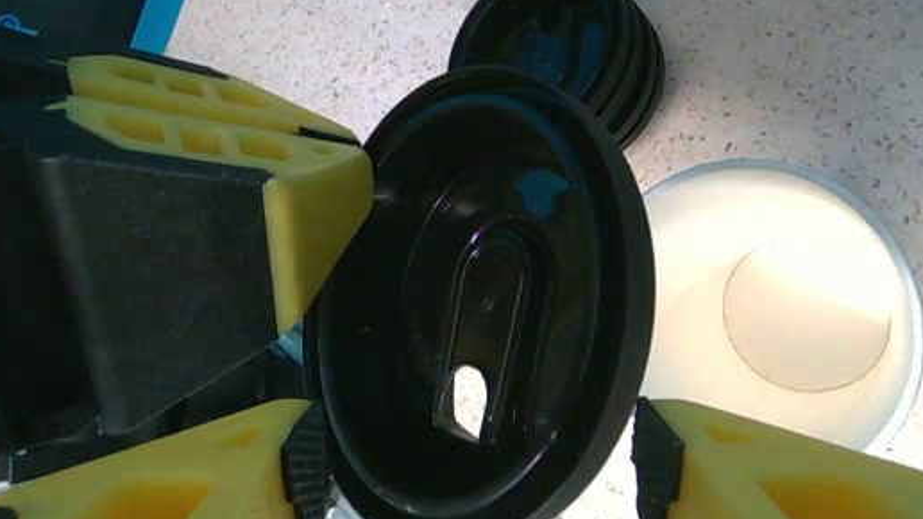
**Question:** fingertips to the round black lid located at (x=498, y=260), forward component along the gripper's pointing direction only?
a. 35mm b. 57mm
**Answer:** b

